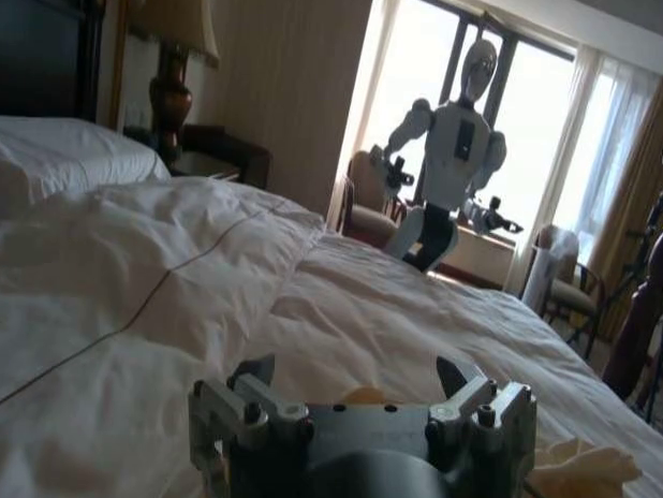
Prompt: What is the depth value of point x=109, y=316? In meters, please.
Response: About 0.54 m

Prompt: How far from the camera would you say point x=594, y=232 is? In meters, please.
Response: About 4.19 m

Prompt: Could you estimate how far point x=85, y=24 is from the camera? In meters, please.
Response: About 1.47 m

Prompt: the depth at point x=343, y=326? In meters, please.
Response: About 0.82 m

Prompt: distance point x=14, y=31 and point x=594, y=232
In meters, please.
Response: About 5.26 m

